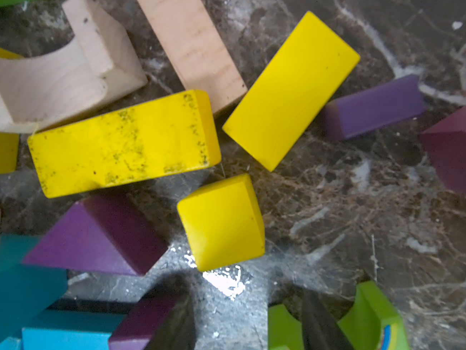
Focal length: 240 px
**Question:** Forward gap along the gripper's axis between gripper tips and the yellow cube near (221, 217)? (Unit: millimeters) Just the number.
**Answer:** 17

**Question:** What's the sideways correction so the jaws line up with the purple cube near (368, 110)? (Unit: millimeters)
**Answer:** right by 45

**Question:** How much distance separates the camera from the purple cube near (368, 110)? (Unit: millimeters) Just the number.
**Answer:** 90

